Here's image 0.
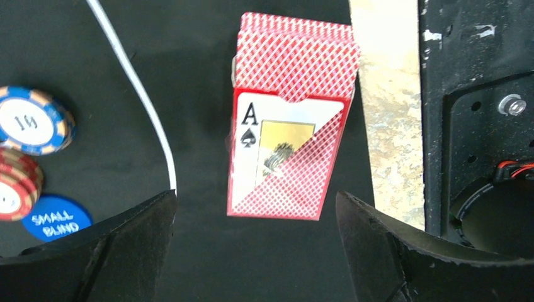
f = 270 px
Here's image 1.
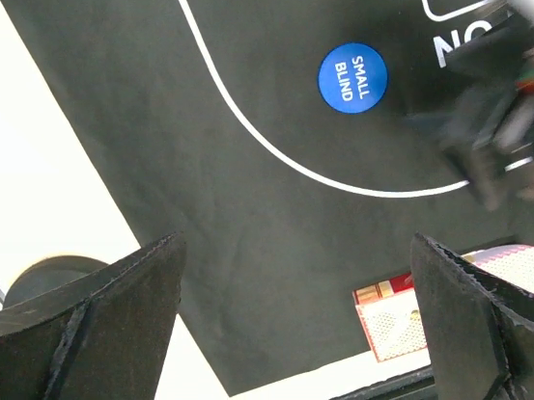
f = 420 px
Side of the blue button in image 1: right.
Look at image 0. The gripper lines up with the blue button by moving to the left.
